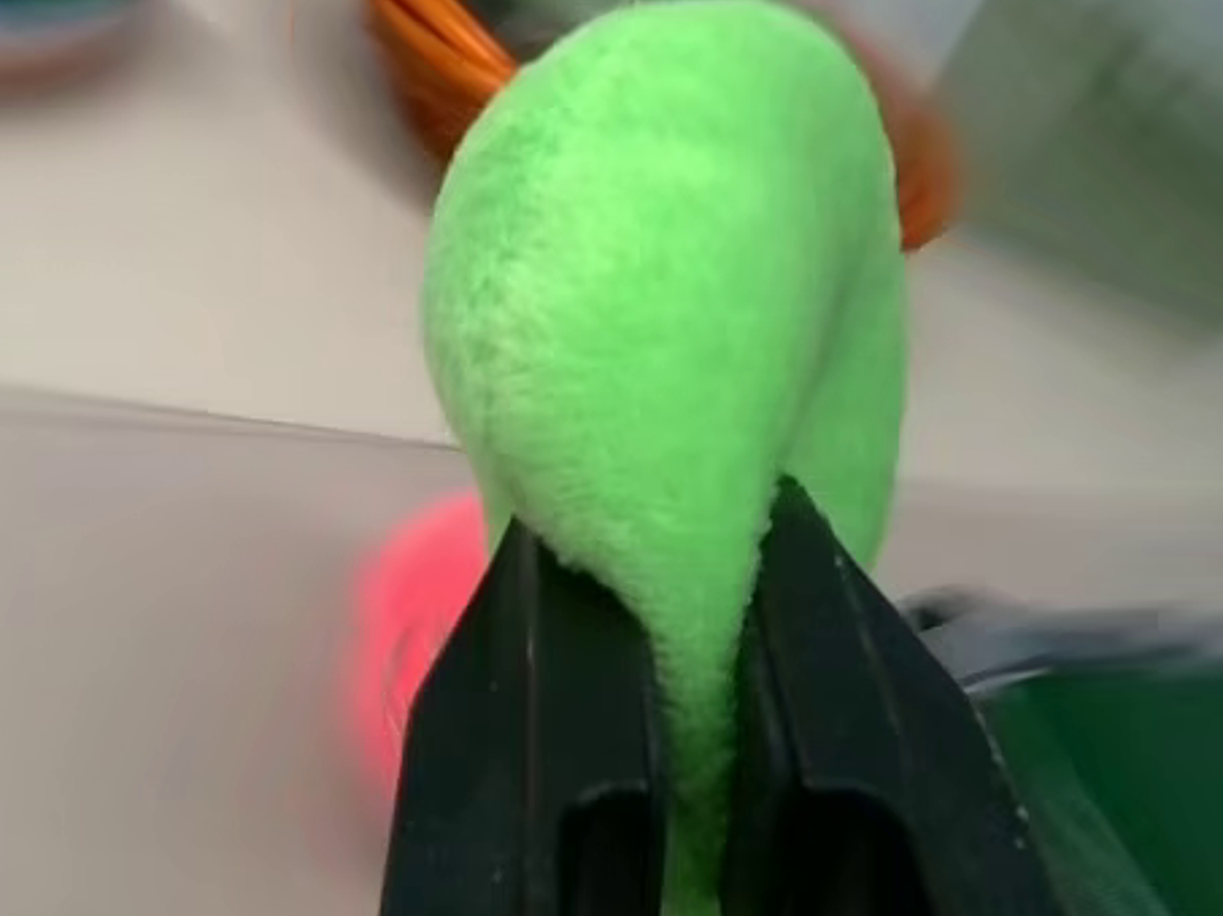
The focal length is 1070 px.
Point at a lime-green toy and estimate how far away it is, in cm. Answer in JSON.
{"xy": [665, 317], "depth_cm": 6.8}
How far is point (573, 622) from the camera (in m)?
0.064
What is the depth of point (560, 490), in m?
0.067
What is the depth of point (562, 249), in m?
0.068
